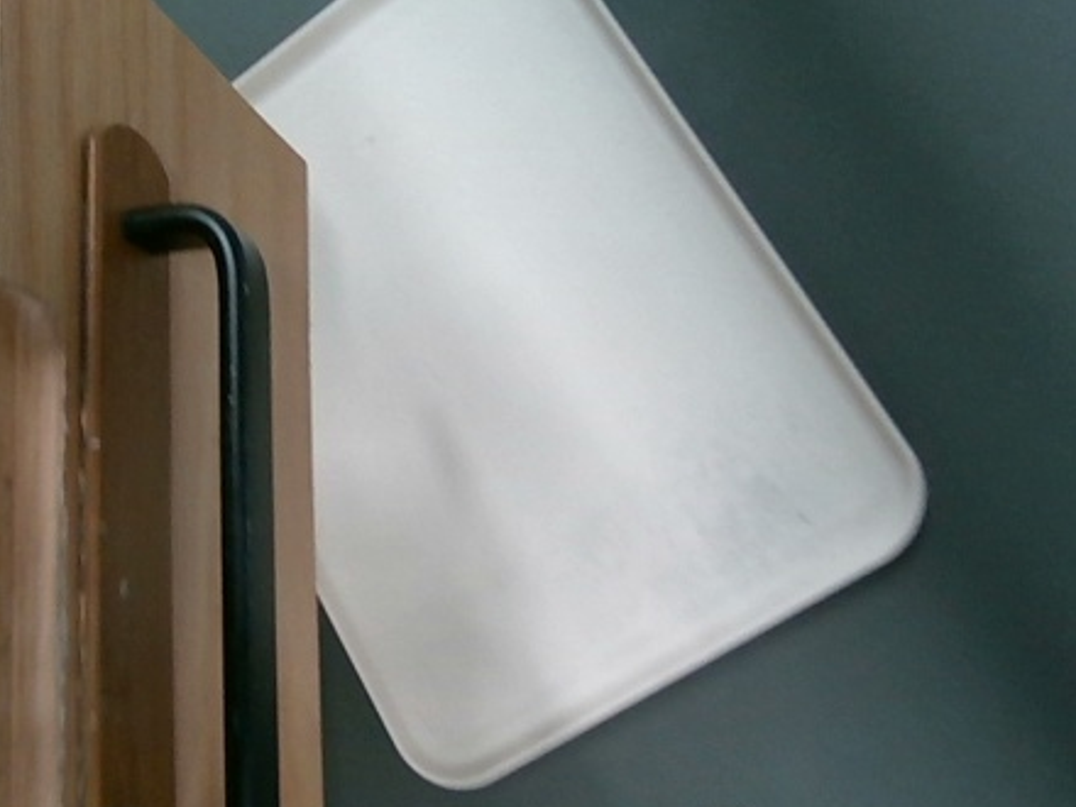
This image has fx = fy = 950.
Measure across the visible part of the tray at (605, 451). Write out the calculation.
Actual span ≈ 38.4 cm
Opposite edges: (278, 48), (698, 665)
Span in pixels = √((698 − 278)² + (665 − 48)²) = 746 px
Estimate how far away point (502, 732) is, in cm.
44.8
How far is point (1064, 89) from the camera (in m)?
0.392
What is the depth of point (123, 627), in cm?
16.6
